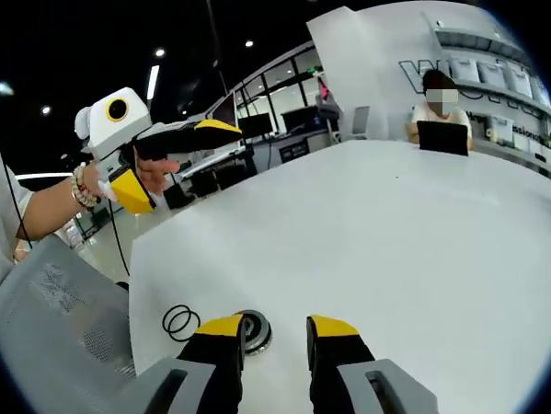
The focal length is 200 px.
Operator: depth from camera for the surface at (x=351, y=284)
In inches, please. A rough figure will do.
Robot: 7 inches
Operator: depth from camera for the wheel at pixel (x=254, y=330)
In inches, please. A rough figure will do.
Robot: 5 inches
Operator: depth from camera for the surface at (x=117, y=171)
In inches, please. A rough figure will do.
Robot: 5 inches
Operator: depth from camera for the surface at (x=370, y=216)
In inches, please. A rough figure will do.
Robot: 11 inches
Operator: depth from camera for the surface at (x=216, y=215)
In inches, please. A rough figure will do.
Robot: 18 inches
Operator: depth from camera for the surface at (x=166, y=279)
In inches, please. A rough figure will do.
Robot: 10 inches
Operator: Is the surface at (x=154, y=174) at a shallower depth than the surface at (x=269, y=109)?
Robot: yes
